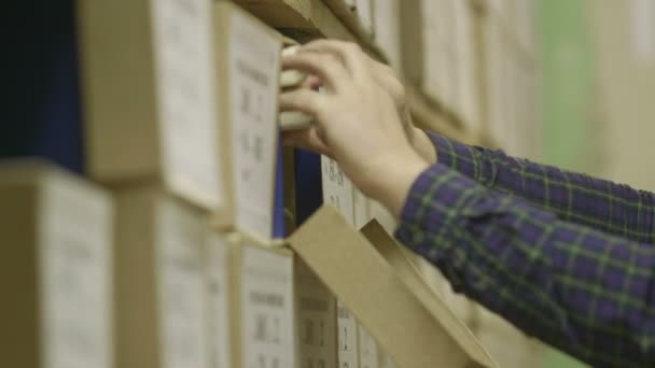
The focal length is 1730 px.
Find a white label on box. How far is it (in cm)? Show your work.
Position in the image: (253, 123)
Opposite edges: (249, 19), (255, 232)
Size in pixels = sqrt((255 - 249)**2 + (232 - 19)**2) = 213 px
Physical size ~ 22.0 cm
Distance from the camera = focal length * physical size / size in pixels = 1730 * 22.0 / 213 = 178.7 cm
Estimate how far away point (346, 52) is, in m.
1.846
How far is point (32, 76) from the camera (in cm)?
154.1
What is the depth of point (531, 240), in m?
1.760
